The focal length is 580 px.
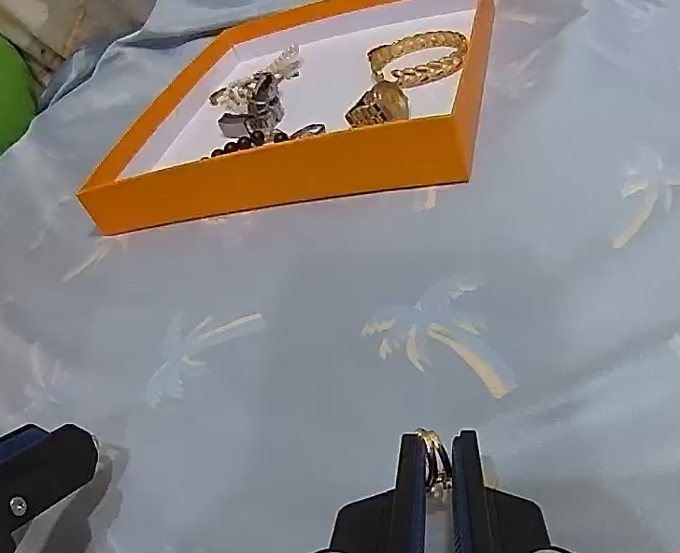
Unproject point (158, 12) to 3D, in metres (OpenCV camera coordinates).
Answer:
(-0.183, -0.252, 0.500)

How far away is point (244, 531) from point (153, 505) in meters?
0.036

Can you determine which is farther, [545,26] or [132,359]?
[545,26]

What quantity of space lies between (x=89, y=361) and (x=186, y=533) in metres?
0.106

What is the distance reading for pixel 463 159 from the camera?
0.718 feet

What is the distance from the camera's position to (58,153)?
1.427ft

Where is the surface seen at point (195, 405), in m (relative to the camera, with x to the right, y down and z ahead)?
(-0.050, 0.043, 0.189)

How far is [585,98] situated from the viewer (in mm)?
241

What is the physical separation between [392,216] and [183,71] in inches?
9.30

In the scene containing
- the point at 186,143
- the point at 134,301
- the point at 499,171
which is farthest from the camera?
the point at 186,143

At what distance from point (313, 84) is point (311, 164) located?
0.443ft

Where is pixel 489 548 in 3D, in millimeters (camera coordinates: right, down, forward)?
(21, 41, 78)

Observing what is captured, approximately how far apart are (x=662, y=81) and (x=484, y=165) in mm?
102

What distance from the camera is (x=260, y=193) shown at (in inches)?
10.15

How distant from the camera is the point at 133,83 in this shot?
49.7 centimetres

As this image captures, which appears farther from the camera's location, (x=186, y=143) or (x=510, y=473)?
(x=186, y=143)

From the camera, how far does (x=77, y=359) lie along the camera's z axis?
23.5 centimetres

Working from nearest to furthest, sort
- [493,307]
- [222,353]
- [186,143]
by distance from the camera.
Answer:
[493,307] → [222,353] → [186,143]

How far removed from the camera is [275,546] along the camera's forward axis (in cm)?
14.0

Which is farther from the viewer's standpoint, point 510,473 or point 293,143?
point 293,143

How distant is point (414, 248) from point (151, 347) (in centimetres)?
10.9

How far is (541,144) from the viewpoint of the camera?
22.8 centimetres

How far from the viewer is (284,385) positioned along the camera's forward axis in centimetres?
18.2
